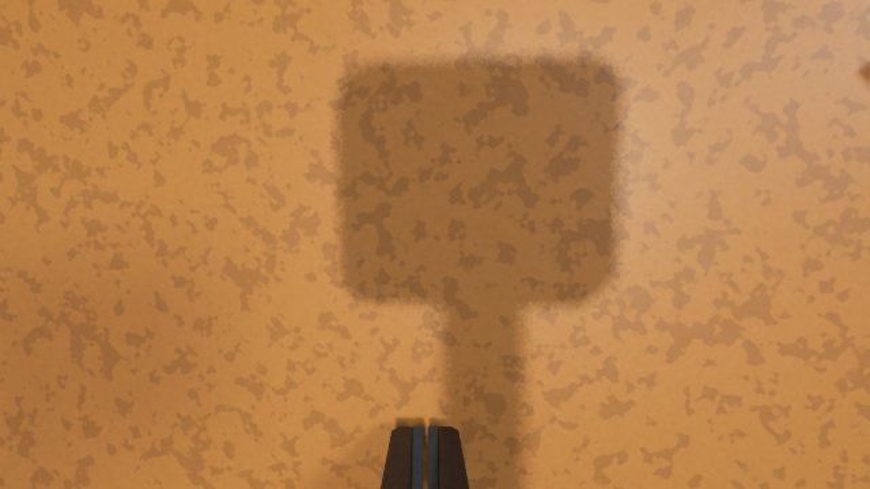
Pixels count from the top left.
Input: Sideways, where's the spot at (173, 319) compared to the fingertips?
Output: Left: 5.2 cm.
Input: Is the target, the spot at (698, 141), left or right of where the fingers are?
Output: Right.
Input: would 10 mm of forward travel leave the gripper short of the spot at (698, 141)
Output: Yes.
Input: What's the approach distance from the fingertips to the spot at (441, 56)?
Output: 3.4 cm.
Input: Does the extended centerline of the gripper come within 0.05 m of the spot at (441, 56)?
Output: No.
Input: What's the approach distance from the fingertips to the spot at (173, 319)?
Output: 1.9 cm.
